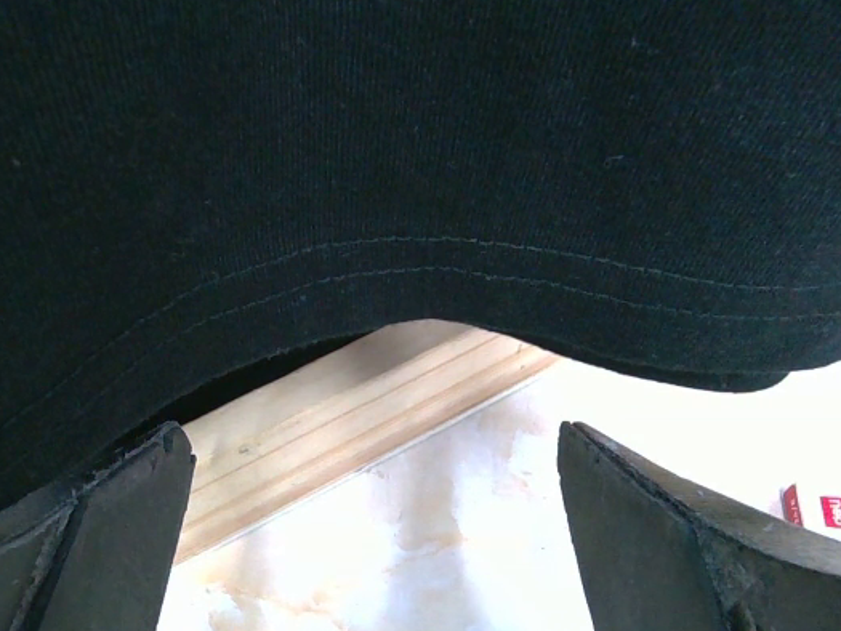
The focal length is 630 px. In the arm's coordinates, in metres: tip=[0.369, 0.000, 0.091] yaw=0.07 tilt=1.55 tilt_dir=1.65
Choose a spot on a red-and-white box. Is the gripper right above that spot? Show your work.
Red-and-white box: at (836, 516)
Where the gripper would land: (405, 560)
Offset right in the image ~ 0.134 m
Offset up in the image ~ 0.005 m
Image right, in the arm's axes = (cos(yaw), sin(yaw)) = (cos(0.07), sin(0.07)) = (0.998, 0.070)
Image up, in the arm's axes = (-sin(yaw), cos(yaw)) = (-0.070, 0.998)
Move = offset right * image right + offset up * image up = 0.134 * (0.998, 0.070) + 0.005 * (-0.070, 0.998) = (0.133, 0.014) m
New position = tip + move = (0.369, 0.000) + (0.133, 0.014) = (0.502, 0.014) m
Distance to move = sqrt(0.133**2 + 0.014**2) = 0.134 m
Lined up (within 0.02 m)? 0.134 >= 0.02, so no
